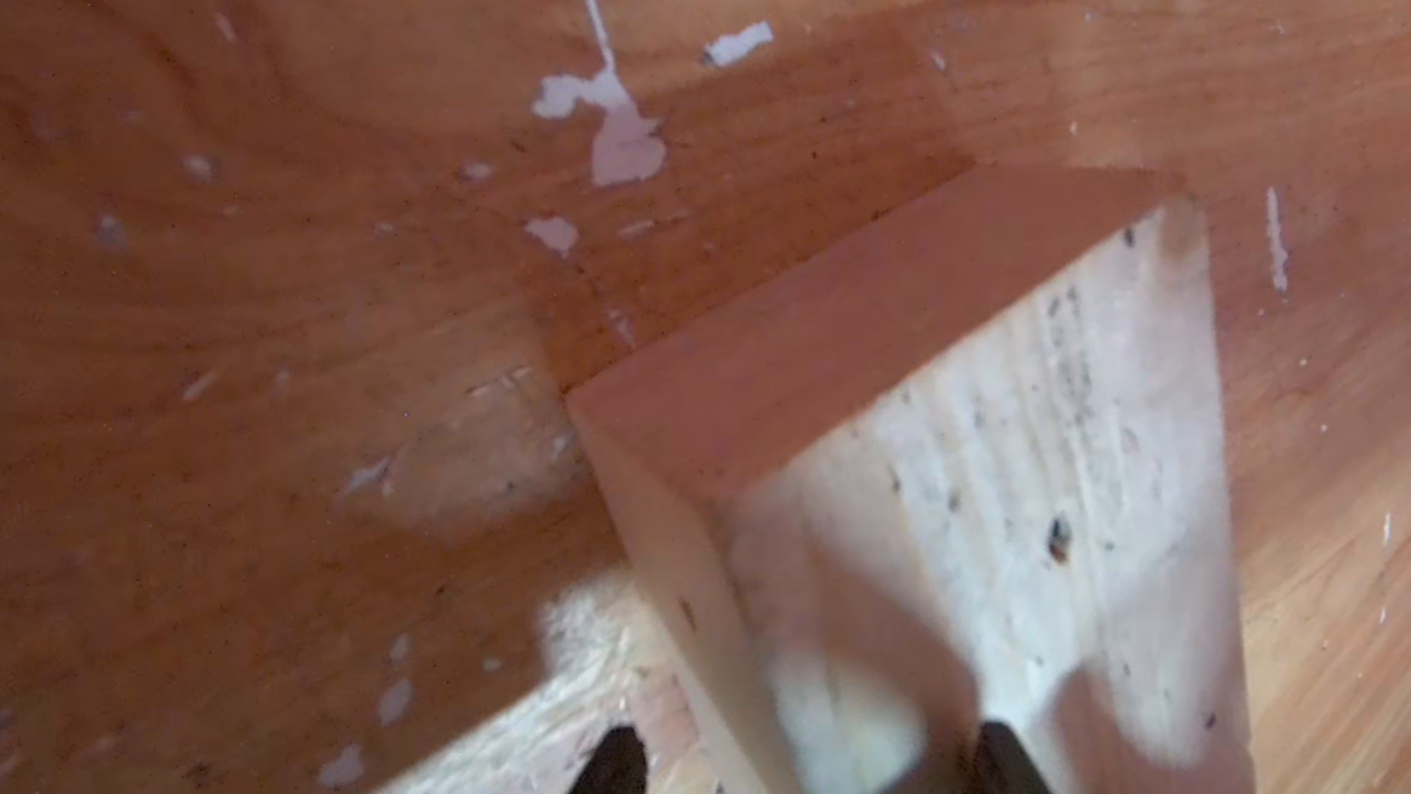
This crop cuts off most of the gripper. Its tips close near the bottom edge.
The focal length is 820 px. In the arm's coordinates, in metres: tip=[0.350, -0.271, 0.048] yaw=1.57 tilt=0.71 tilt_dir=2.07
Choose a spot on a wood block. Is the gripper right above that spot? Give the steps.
Wood block: at (1011, 483)
Spot straight below the gripper: (805, 767)
Offset right in the picture ~ 0.020 m
Offset up in the picture ~ 0.032 m
Picture right, in the arm's axes = (cos(yaw), sin(yaw)) = (cos(1.57), sin(1.57)) = (0.001, 1.000)
Picture up, in the arm's axes = (-sin(yaw), cos(yaw)) = (-1.000, 0.001)
Move = offset right * picture right + offset up * picture up = 0.020 * (0.001, 1.000) + 0.032 * (-1.000, 0.001) = (-0.032, 0.020) m
New position = tip + move = (0.350, -0.271) + (-0.032, 0.020) = (0.318, -0.251) m
Distance to move = sqrt((-0.032)**2 + 0.020**2) = 0.038 m
Lined up (within 0.02 m)? 0.038 >= 0.02, so no
